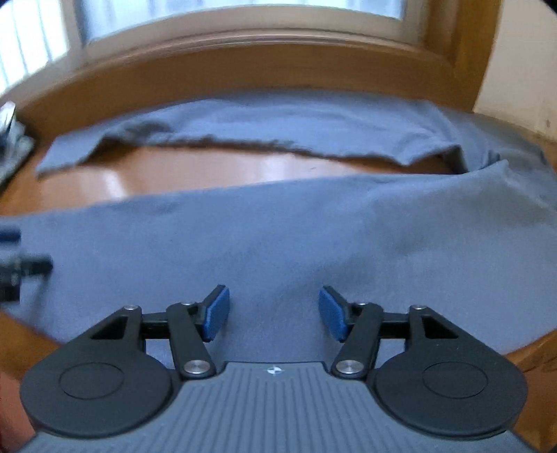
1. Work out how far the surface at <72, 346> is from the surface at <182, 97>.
33.5cm
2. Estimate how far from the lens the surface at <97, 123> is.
30.7cm
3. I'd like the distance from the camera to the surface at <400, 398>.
4.3cm
